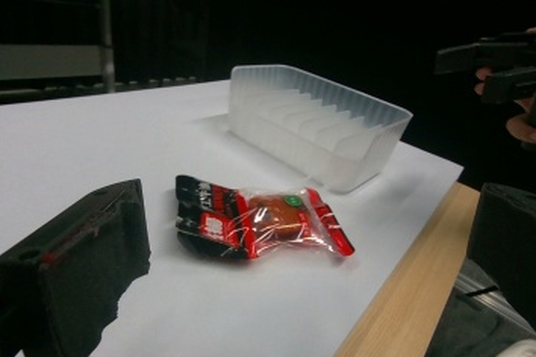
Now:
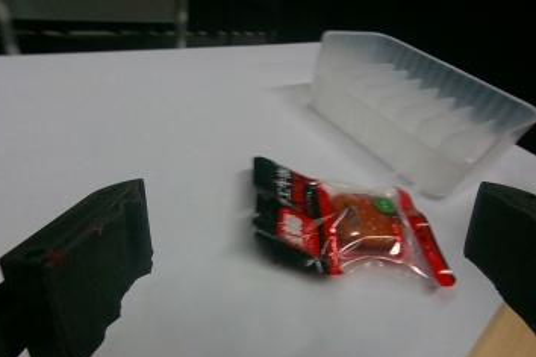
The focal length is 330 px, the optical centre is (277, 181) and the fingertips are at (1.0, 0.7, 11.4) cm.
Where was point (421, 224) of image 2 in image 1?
[328, 214]
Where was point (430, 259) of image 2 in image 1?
[335, 238]
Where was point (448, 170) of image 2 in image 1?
[348, 168]
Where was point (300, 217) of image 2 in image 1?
[220, 218]
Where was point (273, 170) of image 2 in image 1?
[194, 184]
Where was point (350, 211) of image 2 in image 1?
[263, 208]
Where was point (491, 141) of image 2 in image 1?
[371, 138]
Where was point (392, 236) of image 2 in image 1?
[300, 223]
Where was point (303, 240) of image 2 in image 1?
[224, 237]
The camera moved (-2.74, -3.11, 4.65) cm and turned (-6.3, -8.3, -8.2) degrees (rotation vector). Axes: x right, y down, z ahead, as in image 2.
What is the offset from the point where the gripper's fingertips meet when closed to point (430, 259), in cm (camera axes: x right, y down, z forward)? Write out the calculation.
Match in image 1: (335, 238)
Lens distortion: small
With the camera's turn undone = (335, 238) rotated by (6.3, 8.3, 8.2) degrees = (378, 214)
Shift in x = 378 - 430 = -52 px
Pixels from centre = 378 - 277 = 101 px
Depth = (focal length * move right - pixels from centre * move ahead) / shift = (330 * (-2.74) - 101 * 4.65) / (-52) = (-904.2 - 469.65) / (-52) = -1373.85 / (-52) = 26.4 cm
Right of the camera = (x - centre x) * depth / focal length = (430 - 277) * 26.4 / 330 = 12.2 cm
Down from the camera = (y - centre y) * depth / focal length = (259 - 181) * 26.4 / 330 = 6.2 cm
From the fingertips = (right, down, depth) - fingertips = (12.2, 6.2, 26.4) - (1.0, 0.7, 11.4) = (11.2, 5.5, 15.0) cm
Between the fingers? no
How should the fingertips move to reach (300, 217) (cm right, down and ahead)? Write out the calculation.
Match in image 1: (220, 218)
Lens distortion: small
With the camera's turn undone = (220, 218) rotated by (6.3, 8.3, 8.2) degrees = (266, 176)
Shift in y = 176 - 217 = -41 px
Pixels from centre = 176 - 181 = -5 px
Depth = (focal length * move down - pixels from centre * move ahead) / shift = (330 * (-3.11) - (-5) * 4.65) / (-41) = (-1026.3 - (-23.25)) / (-41) = -1003.05 / (-41) = 24.5 cm
Right of the camera = (x - centre x) * depth / focal length = (300 - 277) * 24.5 / 330 = 1.7 cm
Down from the camera = (y - centre y) * depth / focal length = (217 - 181) * 24.5 / 330 = 2.7 cm
From the fingertips = (right, down, depth) - fingertips = (1.7, 2.7, 24.5) - (1.0, 0.7, 11.4) = (0.7, 2.0, 13.1) cm
Between the fingers? no
